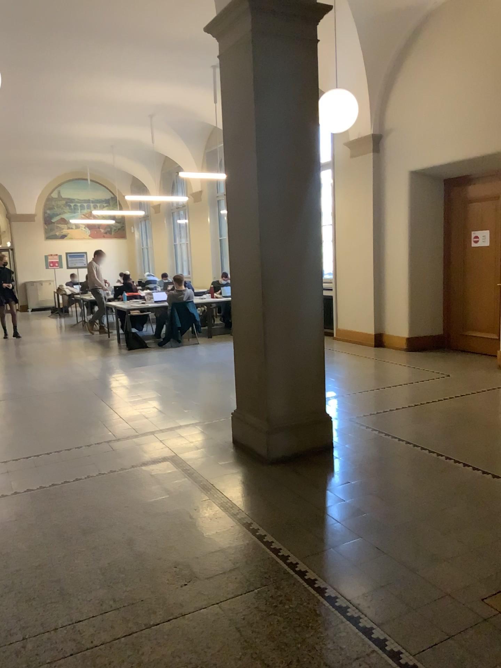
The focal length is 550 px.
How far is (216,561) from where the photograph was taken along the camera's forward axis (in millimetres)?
2836

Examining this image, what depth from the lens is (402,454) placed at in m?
4.14

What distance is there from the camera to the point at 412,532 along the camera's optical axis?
3023 millimetres

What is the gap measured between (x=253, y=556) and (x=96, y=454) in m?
2.04

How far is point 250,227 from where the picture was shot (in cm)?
398

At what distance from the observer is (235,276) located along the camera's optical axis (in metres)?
4.13

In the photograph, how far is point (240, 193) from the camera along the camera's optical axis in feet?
13.0

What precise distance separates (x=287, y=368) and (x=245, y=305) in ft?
1.86

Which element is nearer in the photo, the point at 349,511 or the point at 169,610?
the point at 169,610

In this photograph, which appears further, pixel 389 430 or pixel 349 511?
pixel 389 430

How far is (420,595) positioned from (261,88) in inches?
129

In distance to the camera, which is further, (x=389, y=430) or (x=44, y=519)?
(x=389, y=430)

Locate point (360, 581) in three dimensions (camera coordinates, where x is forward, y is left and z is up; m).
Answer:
(2.59, -0.52, -1.20)

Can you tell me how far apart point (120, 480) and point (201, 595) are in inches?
60.6

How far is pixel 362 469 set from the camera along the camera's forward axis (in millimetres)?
3898

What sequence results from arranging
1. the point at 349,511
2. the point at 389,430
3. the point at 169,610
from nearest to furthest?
the point at 169,610 → the point at 349,511 → the point at 389,430

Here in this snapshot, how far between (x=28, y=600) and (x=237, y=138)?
10.4ft

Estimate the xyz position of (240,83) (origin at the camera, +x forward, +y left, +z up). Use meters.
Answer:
(3.94, 0.07, 1.73)

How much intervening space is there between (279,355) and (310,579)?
5.95 feet

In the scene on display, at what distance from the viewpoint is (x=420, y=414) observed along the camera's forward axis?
16.3 feet

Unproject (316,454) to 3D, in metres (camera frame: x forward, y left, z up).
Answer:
(4.25, -0.51, -0.98)

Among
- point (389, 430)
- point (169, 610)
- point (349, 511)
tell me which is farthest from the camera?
point (389, 430)

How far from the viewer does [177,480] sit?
388cm
